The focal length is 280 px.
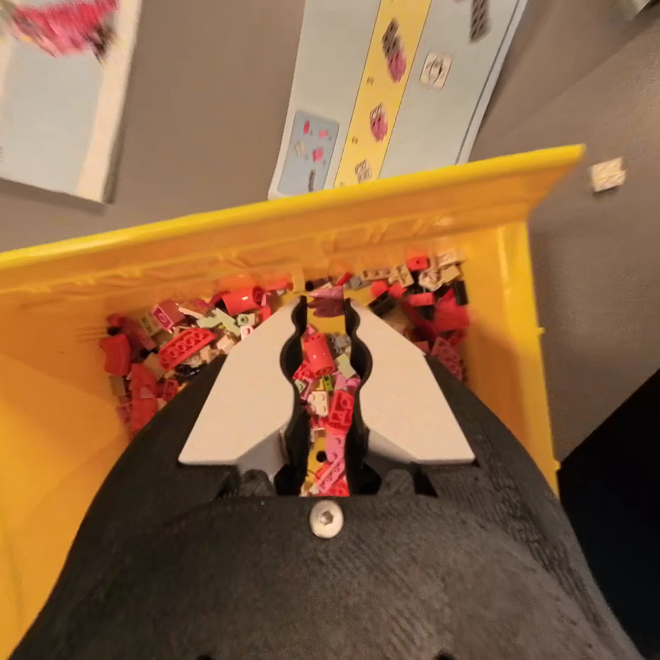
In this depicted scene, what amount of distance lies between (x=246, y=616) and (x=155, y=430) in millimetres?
47

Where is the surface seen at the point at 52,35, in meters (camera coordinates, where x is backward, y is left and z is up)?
(-0.197, 0.197, 0.209)

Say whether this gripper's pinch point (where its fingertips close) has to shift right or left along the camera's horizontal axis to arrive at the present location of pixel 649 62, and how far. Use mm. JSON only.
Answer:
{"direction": "right", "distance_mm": 207}

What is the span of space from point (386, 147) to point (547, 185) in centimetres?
11.5

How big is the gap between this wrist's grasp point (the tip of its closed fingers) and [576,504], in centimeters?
35.6

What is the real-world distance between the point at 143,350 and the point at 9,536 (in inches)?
4.48

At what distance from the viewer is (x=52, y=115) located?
19.9cm

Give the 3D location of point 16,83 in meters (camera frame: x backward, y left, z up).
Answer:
(-0.199, 0.226, 0.177)

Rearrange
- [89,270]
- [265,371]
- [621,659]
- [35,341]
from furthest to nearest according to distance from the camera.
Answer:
[35,341] → [89,270] → [265,371] → [621,659]

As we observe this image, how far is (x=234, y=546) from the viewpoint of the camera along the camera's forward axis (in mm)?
47

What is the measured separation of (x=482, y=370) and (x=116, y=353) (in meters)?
0.251

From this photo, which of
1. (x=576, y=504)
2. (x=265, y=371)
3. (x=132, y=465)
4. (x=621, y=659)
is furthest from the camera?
(x=576, y=504)

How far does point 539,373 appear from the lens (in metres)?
0.147

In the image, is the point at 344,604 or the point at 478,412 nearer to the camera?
the point at 344,604

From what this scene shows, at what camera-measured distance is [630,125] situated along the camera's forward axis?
0.599 ft

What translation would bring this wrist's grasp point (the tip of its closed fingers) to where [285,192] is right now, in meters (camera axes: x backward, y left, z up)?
(-0.045, 0.032, 0.083)

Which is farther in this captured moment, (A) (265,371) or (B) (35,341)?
(B) (35,341)

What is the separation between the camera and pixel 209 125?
197mm

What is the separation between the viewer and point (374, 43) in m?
0.172

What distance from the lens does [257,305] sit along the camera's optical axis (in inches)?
7.46

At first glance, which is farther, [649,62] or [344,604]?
[649,62]

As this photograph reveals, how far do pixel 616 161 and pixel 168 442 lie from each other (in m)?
0.290

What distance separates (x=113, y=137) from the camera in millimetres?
199

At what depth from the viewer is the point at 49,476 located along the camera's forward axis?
0.161 metres

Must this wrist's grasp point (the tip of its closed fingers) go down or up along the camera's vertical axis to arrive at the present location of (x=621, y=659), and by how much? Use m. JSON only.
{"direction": "down", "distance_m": 0.061}

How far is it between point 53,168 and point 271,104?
0.539 feet

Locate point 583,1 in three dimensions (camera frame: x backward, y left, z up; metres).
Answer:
(-0.179, -0.164, 0.213)
